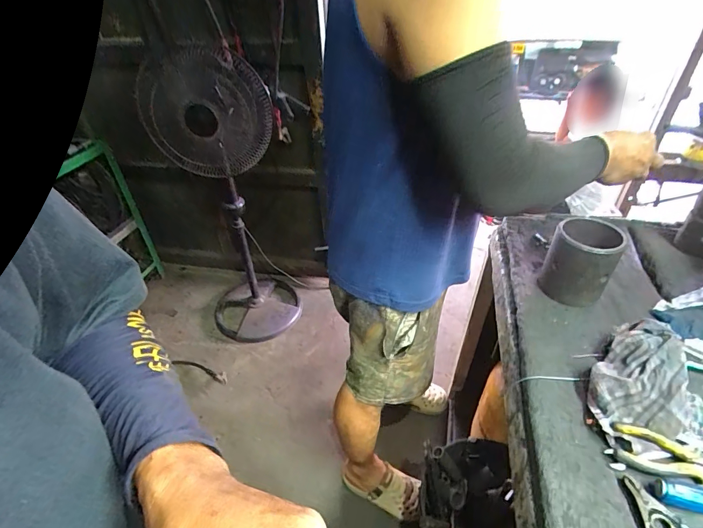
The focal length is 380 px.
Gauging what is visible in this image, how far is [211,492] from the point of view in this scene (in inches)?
8.59

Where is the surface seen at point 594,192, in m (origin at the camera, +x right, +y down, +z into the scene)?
(1.520, -0.446, 2.393)

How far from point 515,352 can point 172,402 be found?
58.2cm

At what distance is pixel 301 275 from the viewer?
2.027m

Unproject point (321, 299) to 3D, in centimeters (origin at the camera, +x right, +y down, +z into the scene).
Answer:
(-15.3, 17.7, 192.1)

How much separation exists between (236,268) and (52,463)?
1.971 m

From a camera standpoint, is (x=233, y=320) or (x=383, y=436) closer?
(x=383, y=436)

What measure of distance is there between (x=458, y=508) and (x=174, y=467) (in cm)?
82.1

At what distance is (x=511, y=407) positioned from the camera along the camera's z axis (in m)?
0.619

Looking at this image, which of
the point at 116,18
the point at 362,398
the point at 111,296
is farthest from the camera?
the point at 116,18

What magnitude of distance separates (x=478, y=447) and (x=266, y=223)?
1410mm

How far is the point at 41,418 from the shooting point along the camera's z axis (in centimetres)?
20.8

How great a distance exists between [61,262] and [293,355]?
149.8 centimetres

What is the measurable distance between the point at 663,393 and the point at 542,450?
0.634 feet

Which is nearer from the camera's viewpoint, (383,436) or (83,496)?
(83,496)

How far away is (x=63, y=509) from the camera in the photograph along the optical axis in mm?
216

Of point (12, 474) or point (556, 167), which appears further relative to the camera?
point (556, 167)

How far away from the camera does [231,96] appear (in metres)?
1.310

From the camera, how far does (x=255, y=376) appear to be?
1707mm

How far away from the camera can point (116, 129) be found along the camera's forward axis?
1659 millimetres

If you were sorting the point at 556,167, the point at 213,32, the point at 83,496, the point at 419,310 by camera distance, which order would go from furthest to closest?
the point at 213,32
the point at 419,310
the point at 556,167
the point at 83,496

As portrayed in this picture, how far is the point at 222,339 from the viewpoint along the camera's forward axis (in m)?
1.815

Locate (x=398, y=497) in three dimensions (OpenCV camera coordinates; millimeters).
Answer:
(144, 720, 1181)
